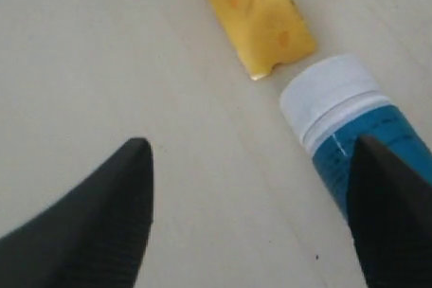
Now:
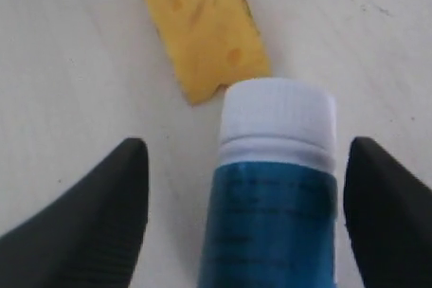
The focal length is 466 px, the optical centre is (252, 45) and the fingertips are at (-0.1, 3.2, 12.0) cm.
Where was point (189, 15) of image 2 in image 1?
[243, 9]
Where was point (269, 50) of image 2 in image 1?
[313, 30]
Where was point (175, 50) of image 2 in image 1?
[236, 39]
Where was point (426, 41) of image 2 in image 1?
out of view
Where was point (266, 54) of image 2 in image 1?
[311, 34]
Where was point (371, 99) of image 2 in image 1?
[407, 62]
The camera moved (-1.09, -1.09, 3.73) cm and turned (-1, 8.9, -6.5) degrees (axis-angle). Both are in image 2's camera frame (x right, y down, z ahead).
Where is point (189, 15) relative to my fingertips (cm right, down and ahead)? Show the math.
Same point in image 1: (243, 9)
Lens distortion: small
Without the rotation = (243, 9) rotated by (1, -8.9, 6.5) degrees = (175, -5)
Parallax in y = -5 − 15 = -20 px
Pixels from centre = -5 − 45 = -50 px
Depth = (focal length × move down − pixels from centre × move ahead) ÷ parallax = (466 × (-1.09) − (-50) × 3.73) ÷ (-20) = (-507.94 − (-186.5)) ÷ (-20) = -321.44 ÷ (-20) = 16.1 cm
Right of the camera = (x − centre x) × depth ÷ focal length = (189 − 252) × 16.1 ÷ 466 = -2.2 cm
Down from the camera = (y − centre y) × depth ÷ focal length = (15 − 45) × 16.1 ÷ 466 = -1.0 cm
From the fingertips = (right, down, depth) − fingertips = (-2.2, -1.0, 16.1) − (-0.1, 3.2, 12.0) = (-2.1, -4.2, 4.1) cm
Between the fingers? no
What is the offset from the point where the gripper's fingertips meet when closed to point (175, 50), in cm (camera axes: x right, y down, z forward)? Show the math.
Same point in image 1: (236, 39)
Lens distortion: small
Without the rotation = (236, 39) rotated by (1, -8.9, 6.5) degrees = (164, 25)
Parallax in y = 25 − 50 = -25 px
Pixels from centre = 25 − 45 = -20 px
Depth = (focal length × move down − pixels from centre × move ahead) ÷ parallax = (466 × (-1.09) − (-20) × 3.73) ÷ (-25) = (-507.94 − (-74.6)) ÷ (-25) = -433.34 ÷ (-25) = 17.3 cm
Right of the camera = (x − centre x) × depth ÷ focal length = (175 − 252) × 17.3 ÷ 466 = -2.9 cm
Down from the camera = (y − centre y) × depth ÷ focal length = (50 − 45) × 17.3 ÷ 466 = 0.2 cm
From the fingertips = (right, down, depth) − fingertips = (-2.9, 0.2, 17.3) − (-0.1, 3.2, 12.0) = (-2.8, -3.0, 5.3) cm
Between the fingers? no
